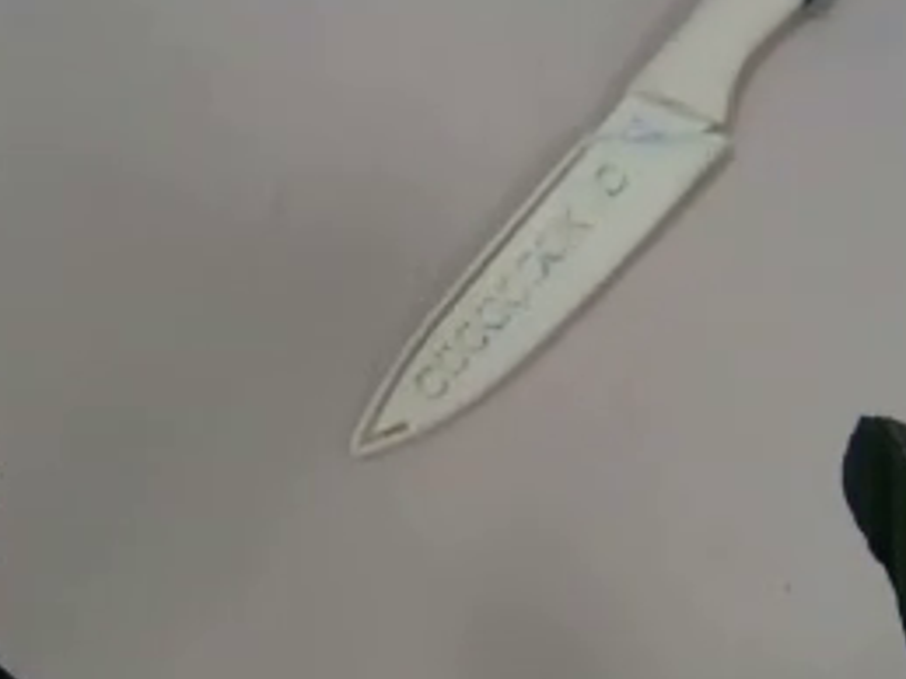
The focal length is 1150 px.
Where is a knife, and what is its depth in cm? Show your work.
Position in the image: (624, 176)
Opposite edges: (608, 113), (699, 189)
Size in pixels = √((699 - 608)² + (189 - 113)²) = 119 px
True size ≈ 3.1 cm
Distance from the camera = focal length × true size / size in pixels = 1150 × 3.1 / 119 = 30.0 cm
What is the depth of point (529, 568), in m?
0.282
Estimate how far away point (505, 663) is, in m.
0.279
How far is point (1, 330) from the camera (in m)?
0.307
